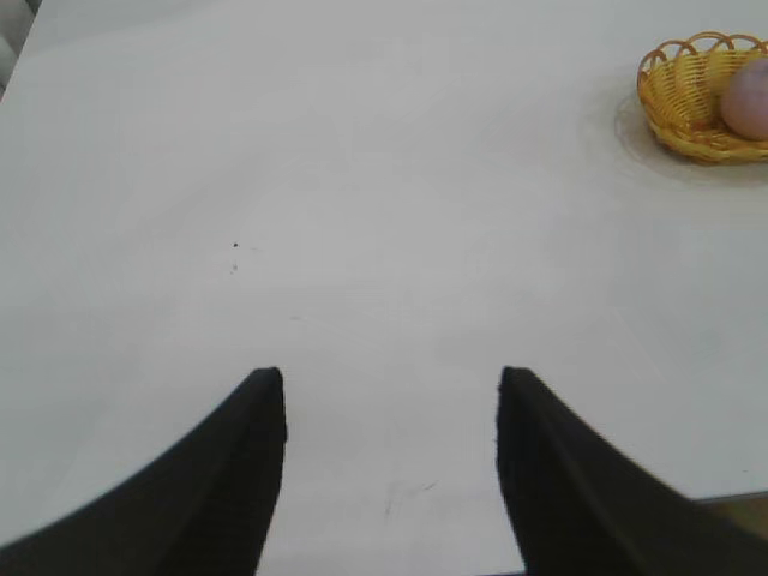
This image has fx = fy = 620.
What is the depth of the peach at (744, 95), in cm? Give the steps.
Actual size ≈ 4.9 cm
Edge pixels: (744, 66), (744, 136)
Apparent size = 136 − 66 = 70 px
Depth = focal length × actual size / apparent size = 620 × 4.9 / 70 = 43.4 cm
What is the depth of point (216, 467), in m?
0.084
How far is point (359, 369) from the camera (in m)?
0.372
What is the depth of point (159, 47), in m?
0.574
